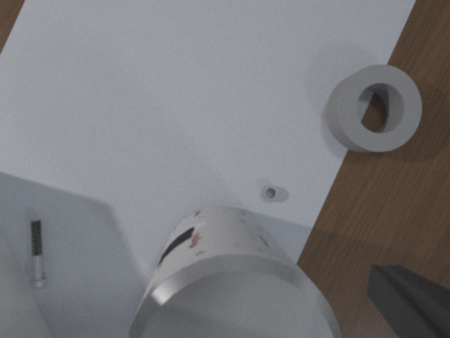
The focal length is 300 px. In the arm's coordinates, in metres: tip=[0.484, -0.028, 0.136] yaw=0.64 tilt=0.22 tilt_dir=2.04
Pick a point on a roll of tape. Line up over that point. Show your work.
Roll of tape: at (395, 102)
Going straight down, the gripper lands at: (192, 208)
Offset right in the picture ≈ 0.136 m
Offset up in the picture ≈ 0.070 m
Picture right, in the arm's axes = (cos(yaw), sin(yaw)) = (cos(0.64), sin(0.64)) = (0.802, 0.597)
Picture up, in the arm's axes = (-sin(yaw), cos(yaw)) = (-0.597, 0.802)
Move = offset right × picture right + offset up × picture up = 0.136 × (0.802, 0.597) + 0.070 × (-0.597, 0.802) = (0.067, 0.137) m
Target = tip + move = (0.484, -0.028) + (0.067, 0.137) = (0.551, 0.109) m
Length of the move = √(0.067² + 0.137²) = 0.153 m
Lined up to begin with (within 0.02 m)? 0.153 ≥ 0.02, so no
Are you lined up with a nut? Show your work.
Nut: at (273, 196)
Going straight down, the gripper lands at: (192, 208)
Offset right in the picture ≈ 0.055 m
Offset up in the picture ≈ 0.007 m
Picture right, in the arm's axes = (cos(yaw), sin(yaw)) = (cos(0.64), sin(0.64)) = (0.802, 0.597)
Picture up, in the arm's axes = (-sin(yaw), cos(yaw)) = (-0.597, 0.802)
Move = offset right × picture right + offset up × picture up = 0.055 × (0.802, 0.597) + 0.007 × (-0.597, 0.802) = (0.040, 0.038) m
Target = tip + move = (0.484, -0.028) + (0.040, 0.038) = (0.524, 0.010) m
Length of the move = √(0.040² + 0.038²) = 0.055 m
Lined up (within 0.02 m)? 0.055 ≥ 0.02, so no
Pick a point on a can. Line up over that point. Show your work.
Can: at (230, 285)
Going straight down, the gripper lands at: (192, 208)
Offset right in the picture ≈ 0.016 m
Offset up in the picture ≈ -0.007 m
Picture right, in the arm's axes = (cos(yaw), sin(yaw)) = (cos(0.64), sin(0.64)) = (0.802, 0.597)
Picture up, in the arm's axes = (-sin(yaw), cos(yaw)) = (-0.597, 0.802)
Move = offset right × picture right + offset up × picture up = 0.016 × (0.802, 0.597) + (-0.007) × (-0.597, 0.802) = (0.017, 0.004) m
Target = tip + move = (0.484, -0.028) + (0.017, 0.004) = (0.501, -0.024) m
Length of the move = √(0.017² + 0.004²) = 0.017 m
Lined up to begin with (within 0.02 m)? 0.017 < 0.02, so yes
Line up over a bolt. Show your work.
Bolt: at (36, 255)
Going straight down, the gripper lands at: (192, 208)
Offset right in the picture ≈ -0.098 m
Offset up in the picture ≈ -0.027 m
Picture right, in the arm's axes = (cos(yaw), sin(yaw)) = (cos(0.64), sin(0.64)) = (0.802, 0.597)
Picture up, in the arm's axes = (-sin(yaw), cos(yaw)) = (-0.597, 0.802)
Move = offset right × picture right + offset up × picture up = -0.098 × (0.802, 0.597) + (-0.027) × (-0.597, 0.802) = (-0.062, -0.080) m
Target = tip + move = (0.484, -0.028) + (-0.062, -0.080) = (0.422, -0.108) m
Length of the move = √((-0.062)² + (-0.080)²) = 0.101 m
Lined up to begin with (within 0.02 m)? 0.101 ≥ 0.02, so no
